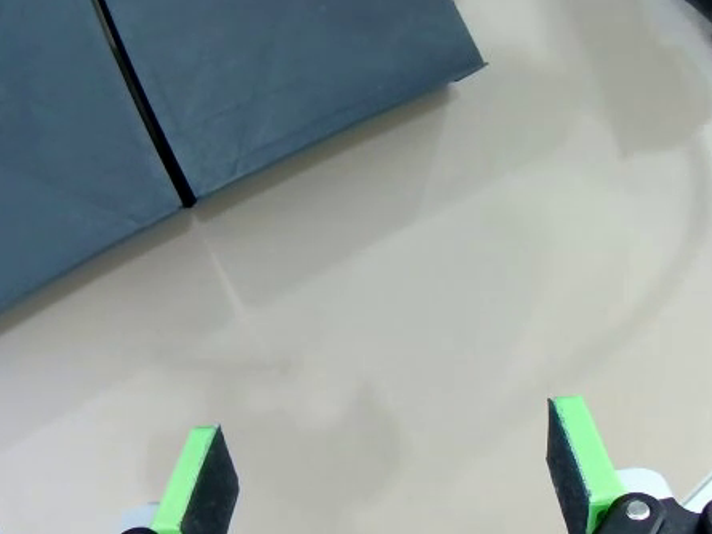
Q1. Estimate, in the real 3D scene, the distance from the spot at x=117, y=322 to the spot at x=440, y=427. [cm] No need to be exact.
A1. 23

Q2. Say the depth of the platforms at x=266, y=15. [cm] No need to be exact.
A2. 34

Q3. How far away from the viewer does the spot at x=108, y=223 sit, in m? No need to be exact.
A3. 0.32

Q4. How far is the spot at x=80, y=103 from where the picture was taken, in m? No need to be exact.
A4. 0.31

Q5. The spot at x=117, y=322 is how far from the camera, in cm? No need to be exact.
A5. 37

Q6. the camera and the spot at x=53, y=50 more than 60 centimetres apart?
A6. nope

